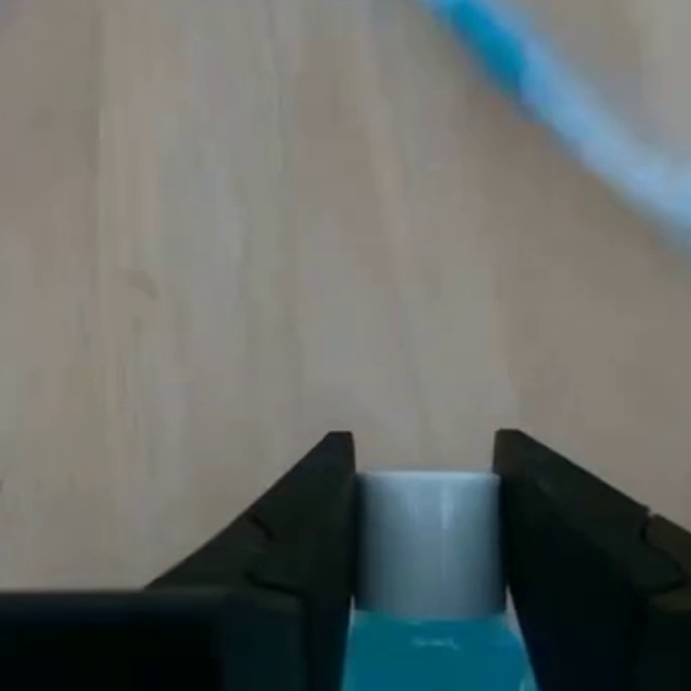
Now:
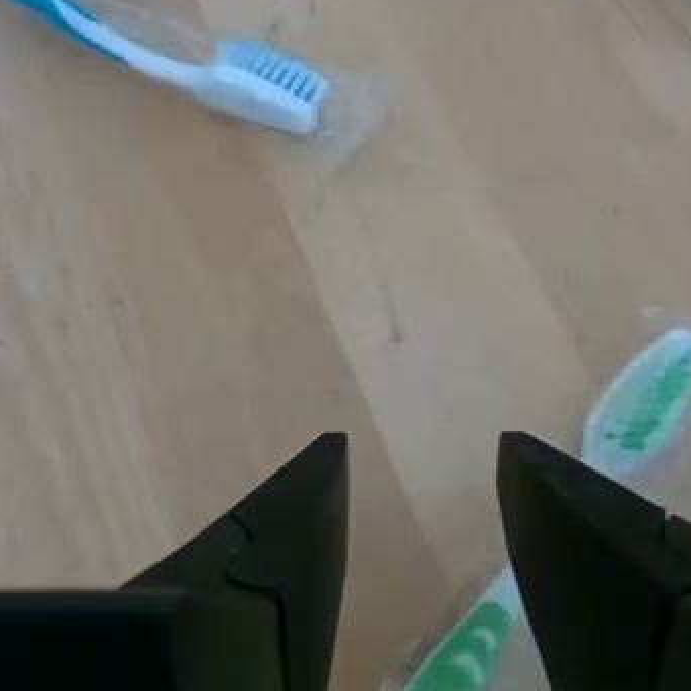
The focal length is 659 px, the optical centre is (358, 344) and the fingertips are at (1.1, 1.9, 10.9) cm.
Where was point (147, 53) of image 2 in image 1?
[609, 145]
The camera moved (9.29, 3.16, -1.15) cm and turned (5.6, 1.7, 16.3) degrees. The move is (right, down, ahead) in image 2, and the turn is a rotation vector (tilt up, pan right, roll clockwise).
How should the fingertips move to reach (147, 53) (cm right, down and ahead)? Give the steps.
In image 1: (609, 145)
Lens distortion: small
Corrected for the turn = (609, 145) rotated by (-5.6, -1.7, -16.3) degrees = (526, 157)
Shift in x = 526 - 147 = 379 px
Pixels from centre = 526 - 358 = 168 px
Depth = (focal length * move right - pixels from centre * move ahead) / shift = (659 * 9.29 - 168 * (-1.15)) / 379 = (6122.11 - (-193.2)) / 379 = 6315.31 / 379 = 16.7 cm
Right of the camera = (x - centre x) * depth / focal length = (147 - 358) * 16.7 / 659 = -5.3 cm
Down from the camera = (y - centre y) * depth / focal length = (53 - 344) * 16.7 / 659 = -7.4 cm
From the fingertips = (right, down, depth) - fingertips = (-5.3, -7.4, 16.7) - (1.1, 1.9, 10.9) = (-6.4, -9.3, 5.8) cm
If I closed now, would that point be between the fingertips? no
